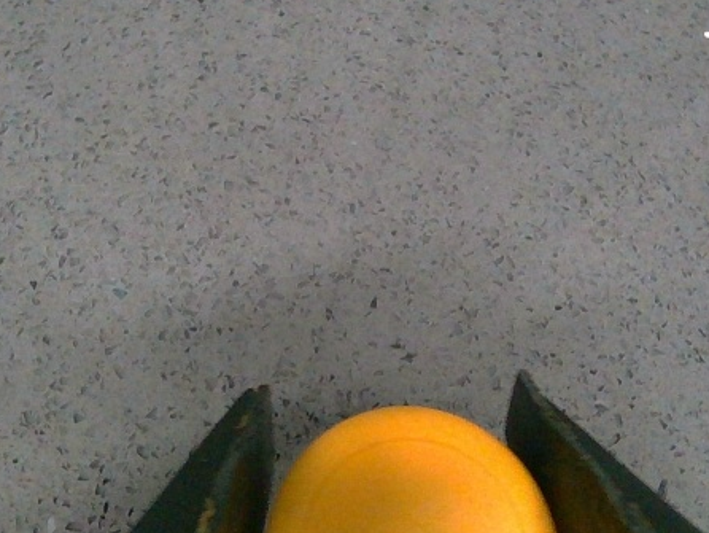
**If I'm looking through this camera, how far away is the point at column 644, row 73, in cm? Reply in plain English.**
The camera is separated from the point at column 644, row 73 by 24.1 cm.

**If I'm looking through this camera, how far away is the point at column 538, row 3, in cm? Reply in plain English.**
The camera is separated from the point at column 538, row 3 by 25.1 cm.

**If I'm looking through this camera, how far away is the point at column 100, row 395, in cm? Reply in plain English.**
The camera is separated from the point at column 100, row 395 by 15.1 cm.

